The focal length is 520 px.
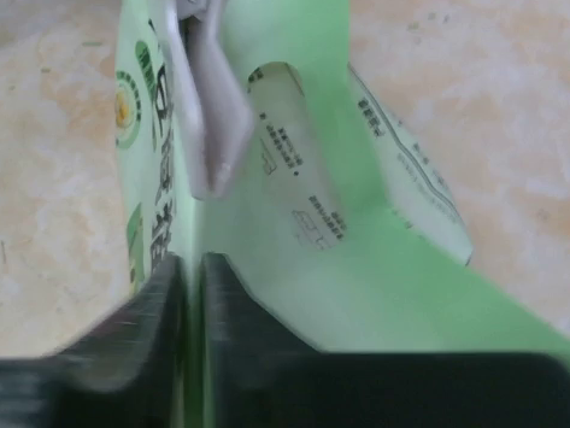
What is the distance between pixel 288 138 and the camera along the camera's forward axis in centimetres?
19.8

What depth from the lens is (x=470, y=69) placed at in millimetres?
380

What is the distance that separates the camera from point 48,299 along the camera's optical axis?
293 millimetres

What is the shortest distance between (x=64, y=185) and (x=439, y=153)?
243 mm

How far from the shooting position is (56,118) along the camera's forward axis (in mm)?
341

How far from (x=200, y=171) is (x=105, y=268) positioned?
0.204 m

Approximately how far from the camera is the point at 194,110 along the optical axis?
0.121 m

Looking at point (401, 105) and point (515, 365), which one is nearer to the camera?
point (515, 365)

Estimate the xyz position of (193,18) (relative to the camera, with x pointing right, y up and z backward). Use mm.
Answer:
(-24, 50, -130)

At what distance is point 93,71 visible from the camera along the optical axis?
14.12 inches

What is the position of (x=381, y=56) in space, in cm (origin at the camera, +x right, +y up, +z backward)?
(6.8, 11.3, -38.0)

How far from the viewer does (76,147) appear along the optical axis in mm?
334

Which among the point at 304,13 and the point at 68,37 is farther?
the point at 68,37

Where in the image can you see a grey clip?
(206,103)

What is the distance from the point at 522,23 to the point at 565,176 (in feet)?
0.412

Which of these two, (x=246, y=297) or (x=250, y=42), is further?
(x=250, y=42)

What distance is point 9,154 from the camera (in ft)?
1.075

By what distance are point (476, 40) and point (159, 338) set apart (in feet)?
1.216
